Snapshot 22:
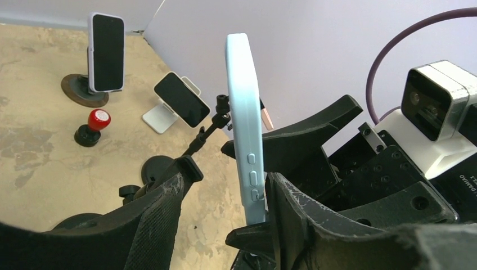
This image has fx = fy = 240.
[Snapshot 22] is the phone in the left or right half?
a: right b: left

b

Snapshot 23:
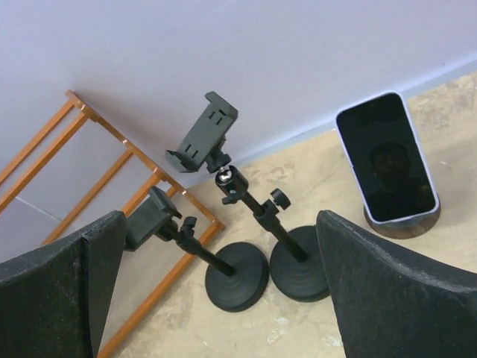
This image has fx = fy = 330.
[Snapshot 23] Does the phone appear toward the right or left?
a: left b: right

b

